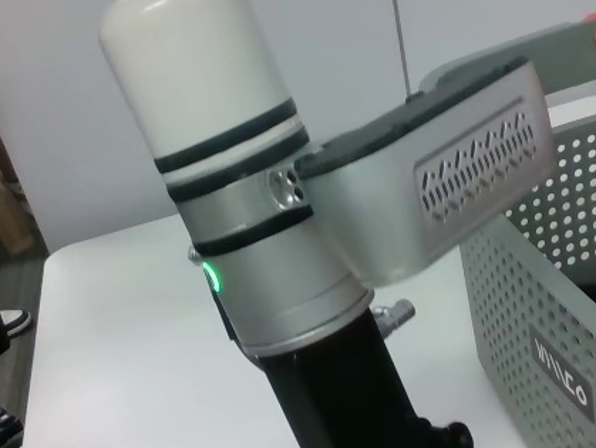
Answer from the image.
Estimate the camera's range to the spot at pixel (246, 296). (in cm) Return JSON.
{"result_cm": 32.0}

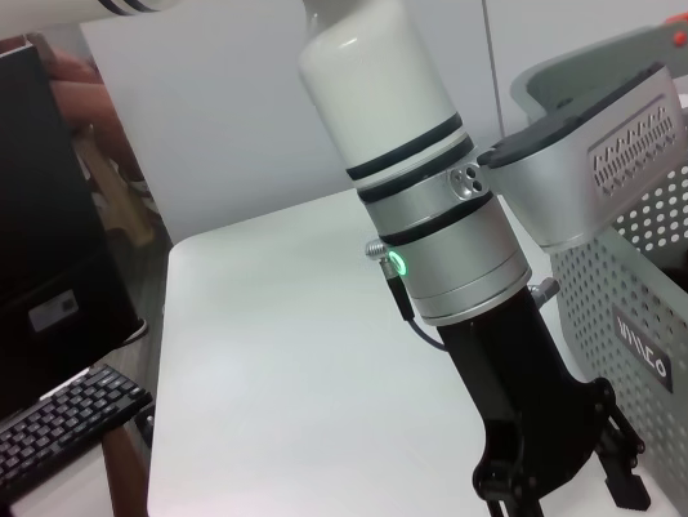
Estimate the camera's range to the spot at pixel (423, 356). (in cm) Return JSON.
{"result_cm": 57.8}

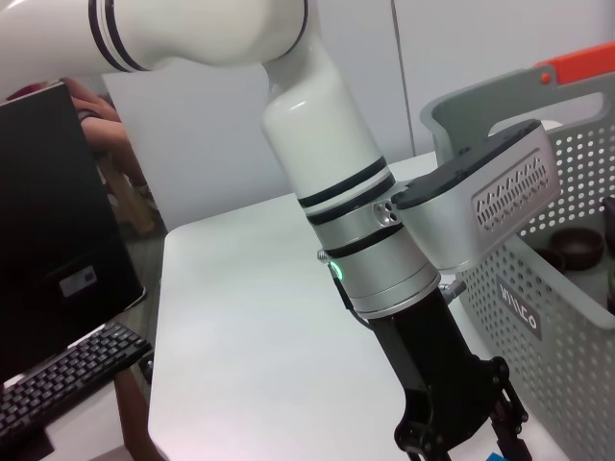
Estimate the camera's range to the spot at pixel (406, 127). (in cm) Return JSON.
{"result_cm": 86.2}

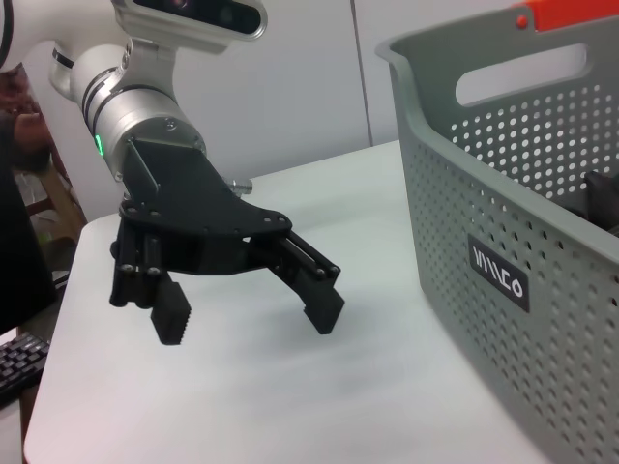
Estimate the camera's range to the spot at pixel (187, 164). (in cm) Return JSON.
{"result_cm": 34.5}

